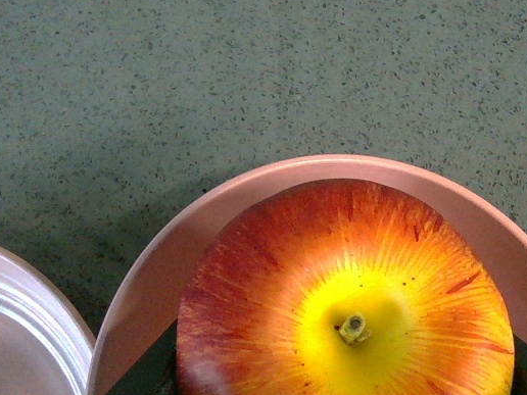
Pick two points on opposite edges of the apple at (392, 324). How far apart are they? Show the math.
Physical size ≈ 6.1 cm
Edge pixels: (178, 324), (509, 324)
Size in the image = 509 - 178 = 331 px
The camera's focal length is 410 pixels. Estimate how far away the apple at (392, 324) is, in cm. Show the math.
Depth = focal length * physical size / size in the image = 410 * 6.1 / 331 = 7.6 cm
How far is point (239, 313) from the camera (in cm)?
7.1
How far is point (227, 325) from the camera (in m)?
0.07
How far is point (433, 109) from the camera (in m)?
0.20
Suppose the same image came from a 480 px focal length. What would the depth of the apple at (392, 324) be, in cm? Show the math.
Depth = focal length * physical size / size in the image = 480 * 6.1 / 331 = 8.8 cm
